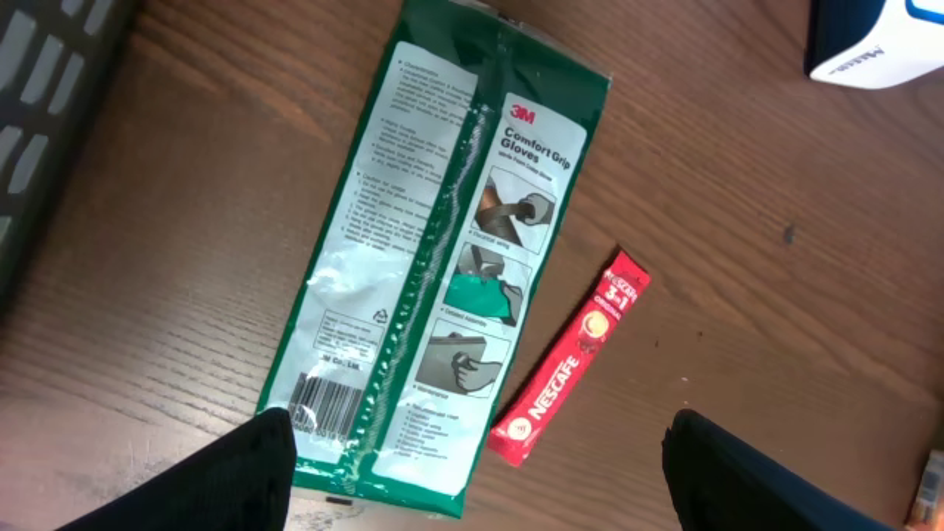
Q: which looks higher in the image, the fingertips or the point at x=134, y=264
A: In the image, the point at x=134, y=264 appears higher than the fingertips.
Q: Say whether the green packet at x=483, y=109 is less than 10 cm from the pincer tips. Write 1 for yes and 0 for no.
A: 0
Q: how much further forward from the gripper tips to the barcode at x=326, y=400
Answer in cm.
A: Moving straight along its axis, the tool tip reaches the level of the barcode at x=326, y=400 after 13.7 cm.
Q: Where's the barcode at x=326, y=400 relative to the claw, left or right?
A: To line up with the barcode at x=326, y=400, the gripper must shift left.
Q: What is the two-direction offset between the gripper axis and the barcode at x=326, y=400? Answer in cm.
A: To center the barcode at x=326, y=400 on the tool axis, the gripper moves 8.3 cm to the left and 11.3 cm down.
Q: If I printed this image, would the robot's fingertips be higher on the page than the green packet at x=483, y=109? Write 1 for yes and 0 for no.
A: 0.
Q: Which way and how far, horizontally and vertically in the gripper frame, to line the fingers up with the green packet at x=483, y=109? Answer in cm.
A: The sideways and vertical offset from the gripper's axis to the green packet at x=483, y=109 is 0.4 cm to the right and 3.1 cm up.
